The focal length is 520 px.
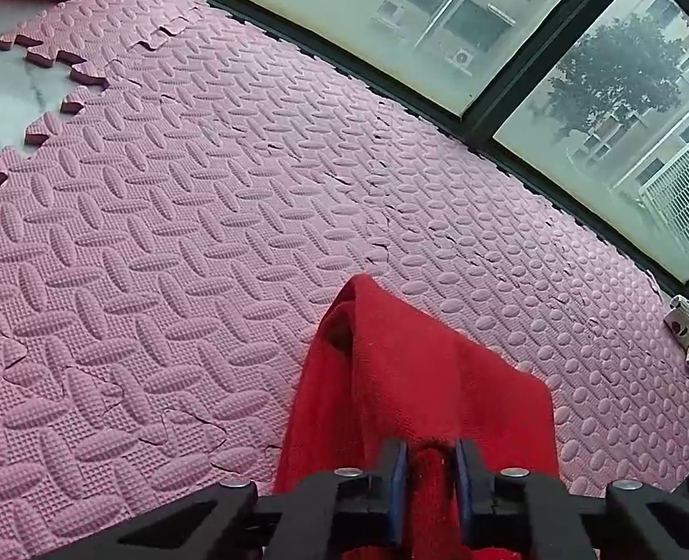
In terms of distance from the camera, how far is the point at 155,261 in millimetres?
306

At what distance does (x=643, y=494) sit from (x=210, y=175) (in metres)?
0.37

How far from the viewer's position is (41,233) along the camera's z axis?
27.2 cm

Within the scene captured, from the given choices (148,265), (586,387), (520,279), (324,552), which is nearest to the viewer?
(324,552)

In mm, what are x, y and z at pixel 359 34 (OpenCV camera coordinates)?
(11, -364, 709)

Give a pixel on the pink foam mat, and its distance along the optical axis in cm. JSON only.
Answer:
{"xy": [149, 225], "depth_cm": 32.4}

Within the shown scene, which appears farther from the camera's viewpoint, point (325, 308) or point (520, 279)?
point (520, 279)

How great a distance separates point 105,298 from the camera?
26.9 centimetres

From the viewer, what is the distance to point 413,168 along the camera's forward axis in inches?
23.17

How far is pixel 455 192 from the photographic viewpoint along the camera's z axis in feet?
1.97

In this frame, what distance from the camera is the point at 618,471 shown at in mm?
392

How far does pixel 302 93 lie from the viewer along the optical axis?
1.868ft

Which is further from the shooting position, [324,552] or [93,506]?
[93,506]

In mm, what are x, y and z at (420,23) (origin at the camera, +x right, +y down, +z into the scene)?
(98, -378, 689)

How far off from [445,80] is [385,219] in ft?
1.24

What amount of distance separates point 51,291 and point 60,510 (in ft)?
0.39

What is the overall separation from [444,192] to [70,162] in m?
0.41

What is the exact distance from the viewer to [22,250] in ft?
0.84
